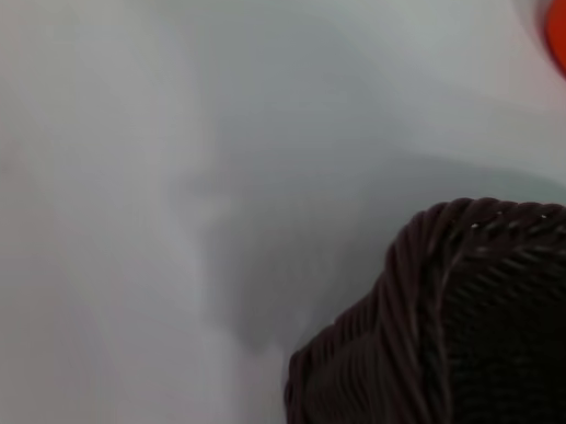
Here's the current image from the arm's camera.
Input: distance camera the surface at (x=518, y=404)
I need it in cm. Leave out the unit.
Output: 30.0
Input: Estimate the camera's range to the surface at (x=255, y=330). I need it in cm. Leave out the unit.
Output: 26.4
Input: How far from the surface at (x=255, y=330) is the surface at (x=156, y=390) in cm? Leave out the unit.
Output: 4.6
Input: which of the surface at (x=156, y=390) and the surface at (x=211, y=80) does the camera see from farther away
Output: surface at (x=211, y=80)
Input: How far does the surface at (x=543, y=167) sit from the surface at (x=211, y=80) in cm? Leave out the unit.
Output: 18.1
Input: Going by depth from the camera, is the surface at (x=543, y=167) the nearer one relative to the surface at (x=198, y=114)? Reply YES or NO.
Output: NO
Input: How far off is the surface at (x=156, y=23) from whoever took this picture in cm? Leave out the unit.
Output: 29.0
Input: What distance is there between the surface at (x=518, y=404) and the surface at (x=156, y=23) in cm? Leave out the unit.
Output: 23.0
